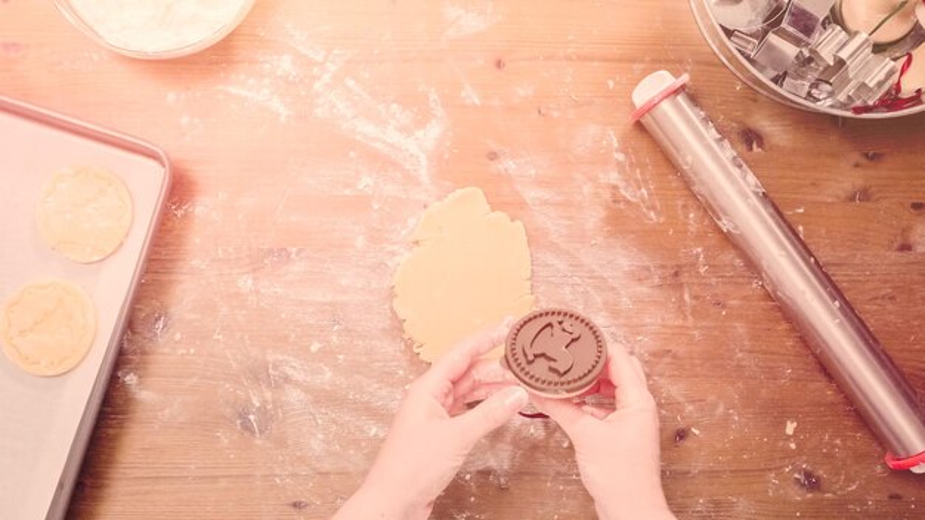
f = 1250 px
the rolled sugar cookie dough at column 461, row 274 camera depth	1063 millimetres
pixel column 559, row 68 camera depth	1092 millimetres
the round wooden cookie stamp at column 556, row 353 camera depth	917 millimetres
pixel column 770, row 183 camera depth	1086 millimetres
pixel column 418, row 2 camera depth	1093 millimetres
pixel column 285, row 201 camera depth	1074 millimetres
